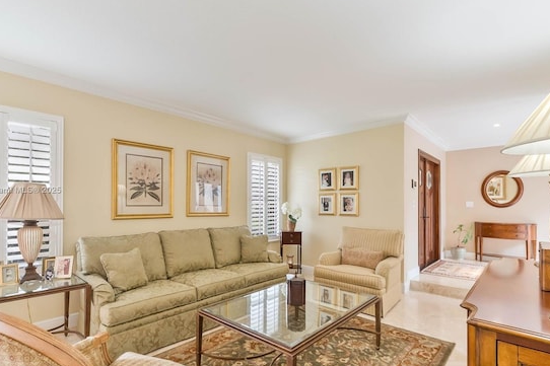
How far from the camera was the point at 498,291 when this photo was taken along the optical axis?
1.32 meters

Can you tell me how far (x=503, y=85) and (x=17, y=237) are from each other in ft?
15.8

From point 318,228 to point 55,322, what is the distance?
3.80 meters

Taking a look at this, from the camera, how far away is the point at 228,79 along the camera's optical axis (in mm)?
2902

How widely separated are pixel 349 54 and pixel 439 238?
5.14m

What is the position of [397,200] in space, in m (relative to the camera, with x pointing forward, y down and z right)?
(4.22, 0.25, 1.73)

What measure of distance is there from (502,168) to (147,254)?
6987mm

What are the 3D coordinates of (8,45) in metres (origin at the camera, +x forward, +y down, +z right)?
(2.19, -1.11, -2.15)

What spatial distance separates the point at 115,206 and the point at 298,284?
2229mm

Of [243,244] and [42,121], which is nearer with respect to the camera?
[42,121]

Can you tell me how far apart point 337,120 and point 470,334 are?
3671mm

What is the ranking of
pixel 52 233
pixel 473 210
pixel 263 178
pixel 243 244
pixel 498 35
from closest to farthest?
pixel 498 35, pixel 52 233, pixel 243 244, pixel 263 178, pixel 473 210

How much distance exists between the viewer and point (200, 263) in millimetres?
3415

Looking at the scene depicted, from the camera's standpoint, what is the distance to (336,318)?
210 cm

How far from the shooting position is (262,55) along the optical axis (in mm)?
2439

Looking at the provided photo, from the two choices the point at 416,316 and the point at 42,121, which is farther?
the point at 416,316

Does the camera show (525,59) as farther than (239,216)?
No

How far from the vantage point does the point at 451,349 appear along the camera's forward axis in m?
2.62

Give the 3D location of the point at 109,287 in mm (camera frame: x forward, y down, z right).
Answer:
(2317, 893, -1420)

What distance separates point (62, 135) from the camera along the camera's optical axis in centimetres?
274

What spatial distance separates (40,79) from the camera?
8.65 feet

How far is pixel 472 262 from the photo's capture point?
6.01 meters

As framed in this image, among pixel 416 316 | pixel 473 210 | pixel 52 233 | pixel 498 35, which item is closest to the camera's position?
pixel 498 35
